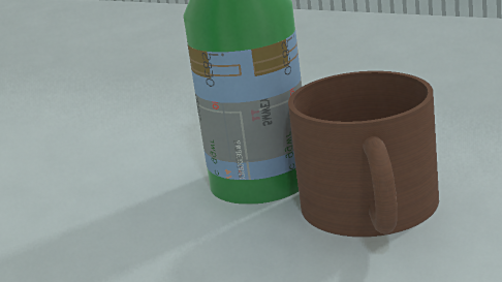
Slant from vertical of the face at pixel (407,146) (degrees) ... 0 degrees
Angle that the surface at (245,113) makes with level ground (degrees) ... 90 degrees
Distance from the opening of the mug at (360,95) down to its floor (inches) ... 2.2 inches
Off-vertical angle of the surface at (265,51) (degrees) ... 1 degree
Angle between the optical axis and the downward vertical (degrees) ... 67 degrees
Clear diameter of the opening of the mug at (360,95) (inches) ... 2.7 inches
